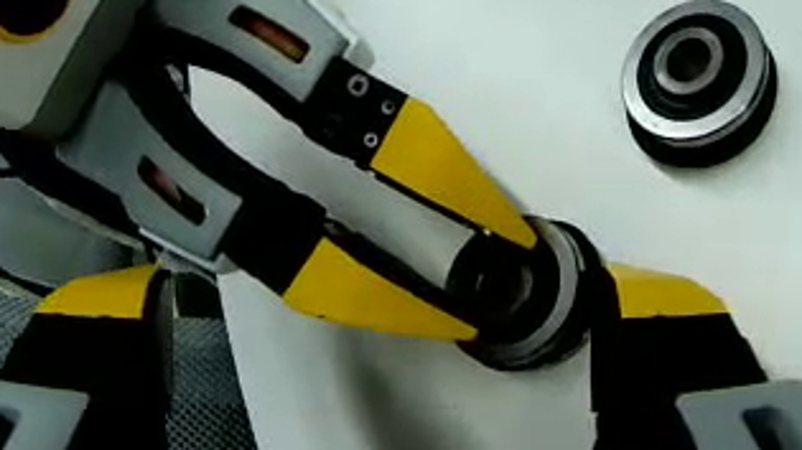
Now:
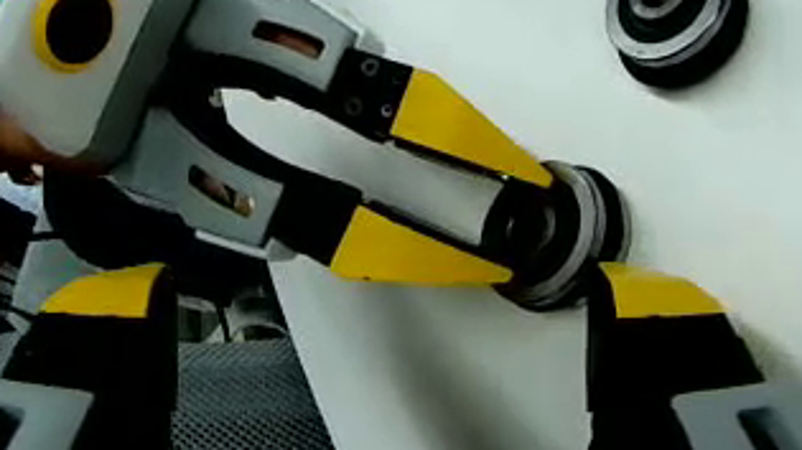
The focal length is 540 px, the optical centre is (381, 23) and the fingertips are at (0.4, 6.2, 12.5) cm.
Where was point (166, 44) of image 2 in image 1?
[132, 12]
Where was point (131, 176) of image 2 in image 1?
[76, 153]
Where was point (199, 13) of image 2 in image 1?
out of view
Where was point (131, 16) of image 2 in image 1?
out of view
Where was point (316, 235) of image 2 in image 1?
[273, 260]
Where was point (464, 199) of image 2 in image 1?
[435, 237]
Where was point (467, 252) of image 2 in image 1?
[430, 303]
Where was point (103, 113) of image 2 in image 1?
[49, 90]
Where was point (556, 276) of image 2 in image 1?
[529, 340]
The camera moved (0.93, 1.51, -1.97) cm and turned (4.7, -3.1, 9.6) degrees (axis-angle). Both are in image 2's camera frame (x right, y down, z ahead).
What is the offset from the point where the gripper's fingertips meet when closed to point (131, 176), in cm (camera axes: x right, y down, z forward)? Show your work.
Same point in image 1: (76, 153)
Lens distortion: too large to triangulate
Depth by eye ~ 15.8 cm
Right of the camera ~ -8.2 cm
Down from the camera ~ 5.0 cm
Offset = (right, down, depth) - fingertips = (-8.2, 5.0, 15.8) - (0.4, 6.2, 12.5) = (-8.6, -1.2, 3.3) cm
Between the fingers? no
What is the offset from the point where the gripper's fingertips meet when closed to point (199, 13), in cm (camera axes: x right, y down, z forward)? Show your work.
Same point in image 1: out of view, so can't triangulate
Depth by eye ~ 17.2 cm
Right of the camera ~ -6.0 cm
Down from the camera ~ -0.3 cm
Offset = (right, down, depth) - fingertips = (-6.0, -0.3, 17.2) - (0.4, 6.2, 12.5) = (-6.4, -6.5, 4.7) cm
Between the fingers? no
